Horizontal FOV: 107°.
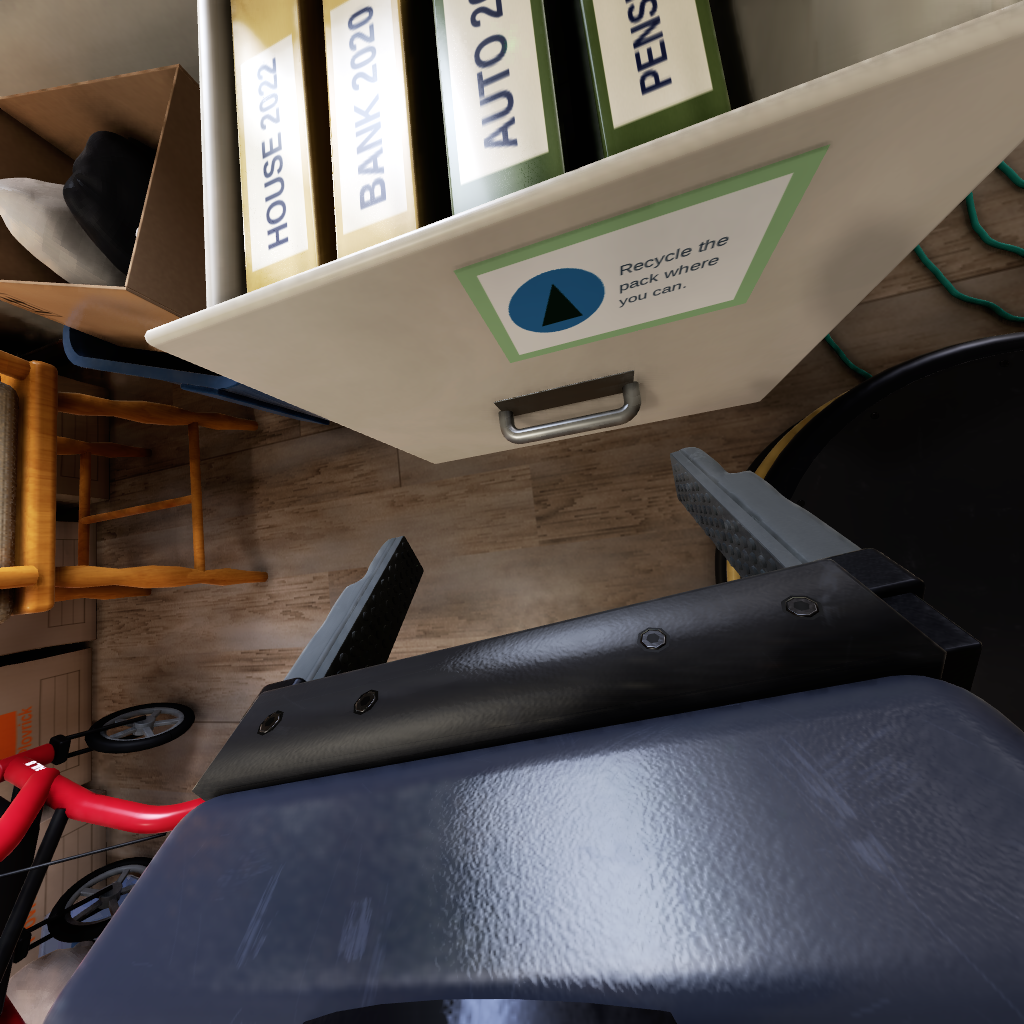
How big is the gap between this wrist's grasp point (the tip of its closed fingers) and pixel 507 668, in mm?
97

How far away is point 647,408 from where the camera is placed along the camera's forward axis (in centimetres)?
33.3

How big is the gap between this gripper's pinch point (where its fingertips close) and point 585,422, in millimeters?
147

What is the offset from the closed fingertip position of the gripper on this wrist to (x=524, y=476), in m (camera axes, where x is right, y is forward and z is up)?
(0.018, 0.675, 0.080)

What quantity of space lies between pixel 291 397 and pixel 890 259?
1.046ft

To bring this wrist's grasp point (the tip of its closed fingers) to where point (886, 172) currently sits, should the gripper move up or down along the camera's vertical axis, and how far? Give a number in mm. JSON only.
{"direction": "up", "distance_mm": 116}

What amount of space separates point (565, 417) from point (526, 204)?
21.1 centimetres

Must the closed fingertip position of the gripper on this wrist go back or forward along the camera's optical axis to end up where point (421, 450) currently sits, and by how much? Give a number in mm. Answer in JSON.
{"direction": "forward", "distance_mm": 222}

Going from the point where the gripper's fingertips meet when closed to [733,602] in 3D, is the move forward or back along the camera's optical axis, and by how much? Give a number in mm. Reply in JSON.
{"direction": "back", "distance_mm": 98}

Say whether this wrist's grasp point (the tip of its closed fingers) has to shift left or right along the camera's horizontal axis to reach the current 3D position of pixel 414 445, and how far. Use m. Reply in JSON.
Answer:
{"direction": "left", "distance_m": 0.102}

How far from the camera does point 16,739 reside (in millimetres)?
1005

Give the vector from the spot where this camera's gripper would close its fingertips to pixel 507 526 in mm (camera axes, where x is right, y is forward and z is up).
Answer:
(-19, 678, -30)

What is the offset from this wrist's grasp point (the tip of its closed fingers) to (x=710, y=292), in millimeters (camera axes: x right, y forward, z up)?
(85, 24, 106)

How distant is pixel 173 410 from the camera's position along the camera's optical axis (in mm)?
859

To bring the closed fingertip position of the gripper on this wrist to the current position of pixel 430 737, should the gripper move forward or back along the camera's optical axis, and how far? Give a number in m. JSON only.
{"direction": "back", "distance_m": 0.099}

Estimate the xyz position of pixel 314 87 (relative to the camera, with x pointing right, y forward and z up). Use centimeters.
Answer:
(-10.7, 20.5, 23.0)

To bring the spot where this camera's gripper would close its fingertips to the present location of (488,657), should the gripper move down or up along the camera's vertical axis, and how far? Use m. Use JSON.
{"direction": "down", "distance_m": 0.023}

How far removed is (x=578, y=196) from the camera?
0.403 ft

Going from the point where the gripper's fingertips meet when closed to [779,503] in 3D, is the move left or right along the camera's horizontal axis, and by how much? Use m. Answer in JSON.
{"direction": "right", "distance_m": 0.057}
